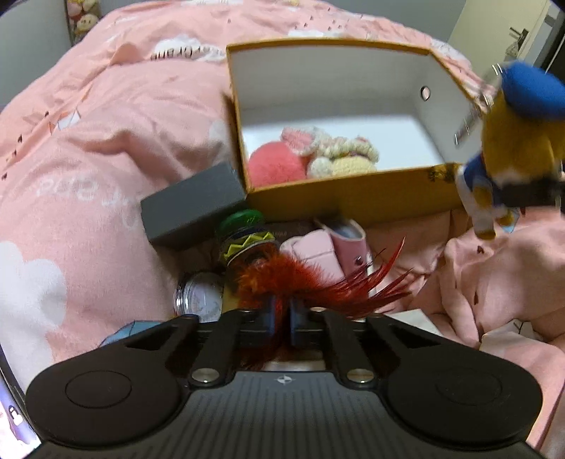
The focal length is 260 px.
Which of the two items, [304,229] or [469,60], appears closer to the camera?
[304,229]

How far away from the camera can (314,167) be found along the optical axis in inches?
9.49

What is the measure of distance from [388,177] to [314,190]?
63 mm

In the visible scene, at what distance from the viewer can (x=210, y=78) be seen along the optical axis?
0.31 metres

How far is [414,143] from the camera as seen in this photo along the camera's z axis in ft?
1.17

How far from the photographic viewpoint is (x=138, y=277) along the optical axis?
0.496ft

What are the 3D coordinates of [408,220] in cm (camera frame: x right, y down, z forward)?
(15.5, -2.1, 30.6)

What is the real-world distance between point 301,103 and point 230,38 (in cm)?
27.5

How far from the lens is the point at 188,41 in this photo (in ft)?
1.32

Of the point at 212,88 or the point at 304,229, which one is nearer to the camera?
the point at 304,229

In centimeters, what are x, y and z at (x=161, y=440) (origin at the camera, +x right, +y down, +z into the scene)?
(-2.4, 4.0, 3.6)

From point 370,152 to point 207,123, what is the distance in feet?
0.56

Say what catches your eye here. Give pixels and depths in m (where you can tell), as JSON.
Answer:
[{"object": "red feather", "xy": [299, 279]}, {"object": "box", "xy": [352, 197], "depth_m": 0.221}]

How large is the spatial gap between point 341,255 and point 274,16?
0.69 metres

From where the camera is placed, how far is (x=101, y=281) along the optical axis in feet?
0.41

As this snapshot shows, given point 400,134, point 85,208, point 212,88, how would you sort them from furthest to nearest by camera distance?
point 400,134 > point 212,88 > point 85,208

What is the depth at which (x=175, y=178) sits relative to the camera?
219 millimetres

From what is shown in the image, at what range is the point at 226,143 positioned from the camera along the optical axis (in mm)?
259
